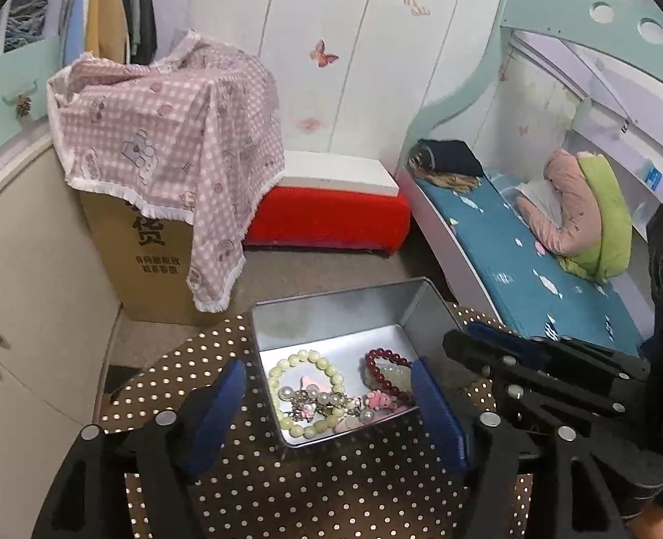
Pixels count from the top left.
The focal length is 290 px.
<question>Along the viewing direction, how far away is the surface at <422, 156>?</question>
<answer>1.228 m.</answer>
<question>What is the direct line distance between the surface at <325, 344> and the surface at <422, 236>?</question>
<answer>1.532 m.</answer>
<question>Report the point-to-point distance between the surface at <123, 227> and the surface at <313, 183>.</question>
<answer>0.744 m.</answer>
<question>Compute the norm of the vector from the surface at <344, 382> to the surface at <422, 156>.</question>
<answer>1.258 m.</answer>
